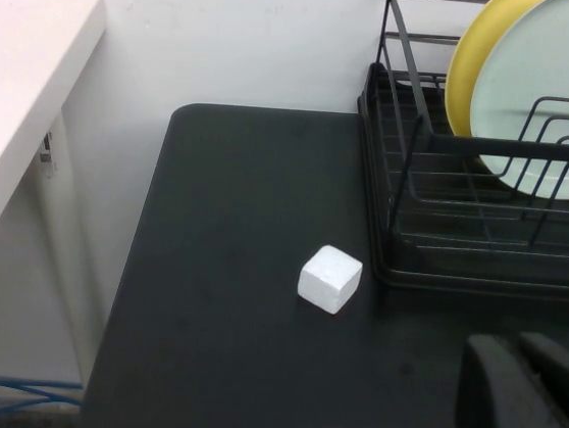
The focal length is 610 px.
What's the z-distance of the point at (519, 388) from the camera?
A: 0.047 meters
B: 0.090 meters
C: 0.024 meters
B

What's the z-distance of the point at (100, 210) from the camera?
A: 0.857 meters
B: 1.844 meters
A

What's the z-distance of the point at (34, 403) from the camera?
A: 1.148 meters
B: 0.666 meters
A

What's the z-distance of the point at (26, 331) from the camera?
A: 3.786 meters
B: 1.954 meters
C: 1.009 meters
C

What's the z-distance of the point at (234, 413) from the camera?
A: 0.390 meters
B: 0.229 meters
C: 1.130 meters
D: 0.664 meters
A

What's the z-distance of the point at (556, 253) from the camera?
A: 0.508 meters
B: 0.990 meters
A

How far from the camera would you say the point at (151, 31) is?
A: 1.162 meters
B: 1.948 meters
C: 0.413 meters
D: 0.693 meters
D

